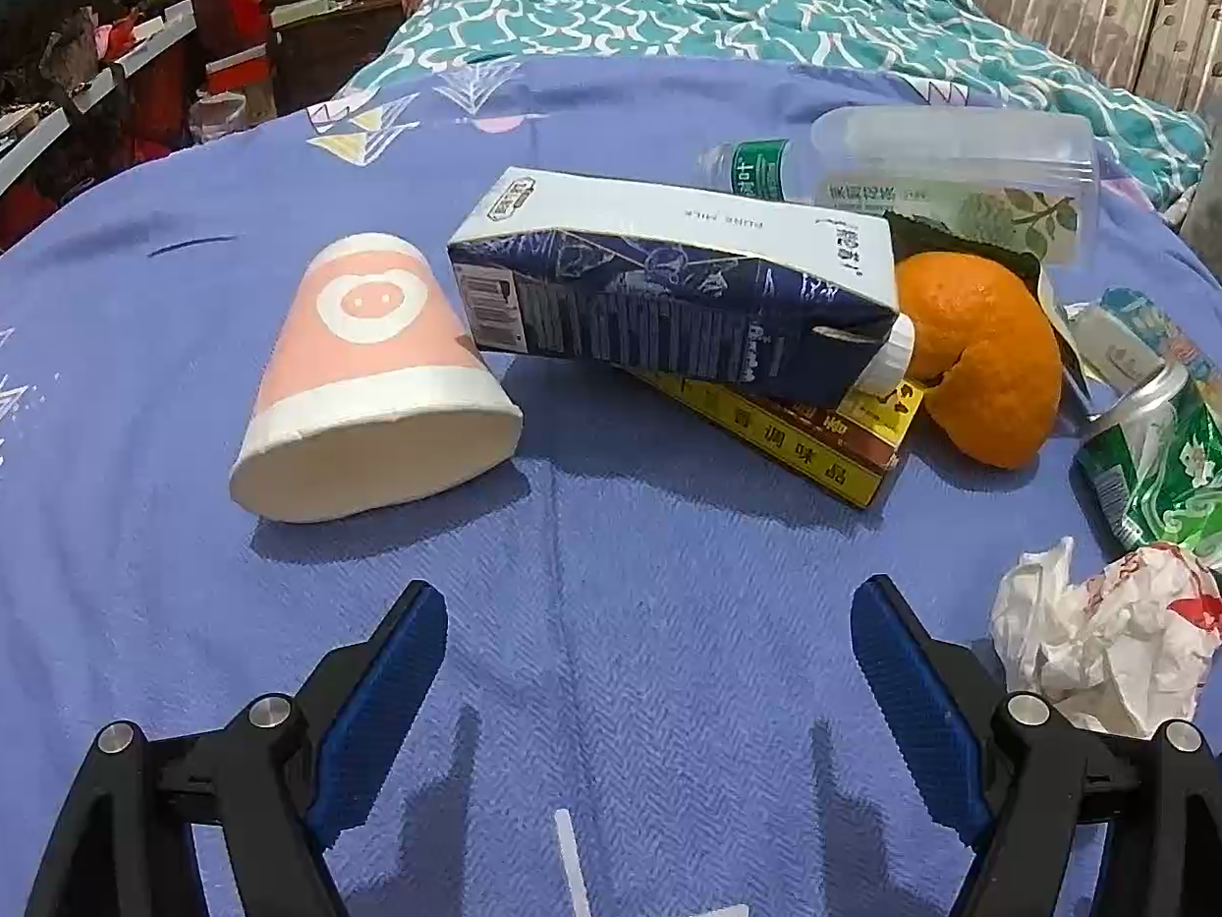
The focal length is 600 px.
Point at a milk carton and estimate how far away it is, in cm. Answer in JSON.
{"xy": [679, 287], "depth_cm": 15.1}
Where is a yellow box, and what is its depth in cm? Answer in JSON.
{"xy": [796, 428], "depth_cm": 18.3}
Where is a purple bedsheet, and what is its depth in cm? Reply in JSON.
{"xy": [670, 540], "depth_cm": 17.6}
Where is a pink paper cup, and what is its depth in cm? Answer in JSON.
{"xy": [370, 385], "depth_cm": 15.0}
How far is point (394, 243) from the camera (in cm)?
18.8
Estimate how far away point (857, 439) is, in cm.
17.6
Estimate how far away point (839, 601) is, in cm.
16.7
